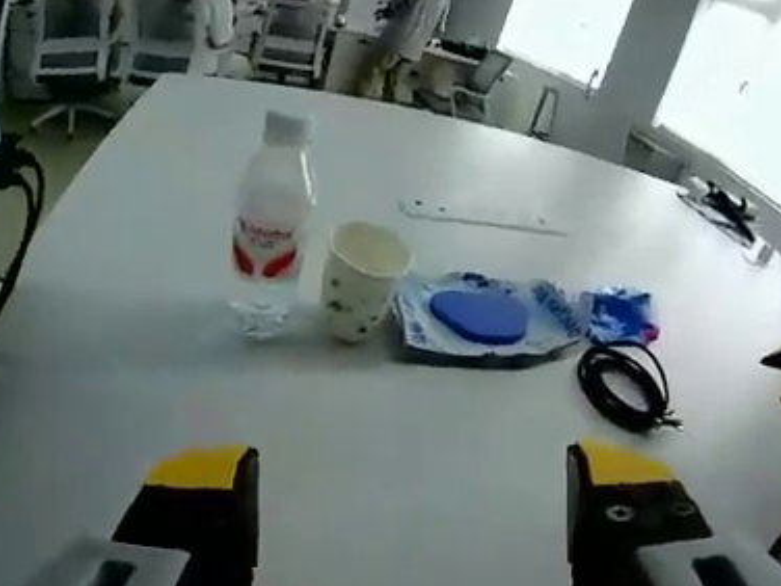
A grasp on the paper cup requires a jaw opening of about 2.1 in.
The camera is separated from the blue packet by 20.1 in.
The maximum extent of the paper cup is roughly 4.0 in.
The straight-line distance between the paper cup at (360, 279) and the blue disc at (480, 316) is 6.1 in.
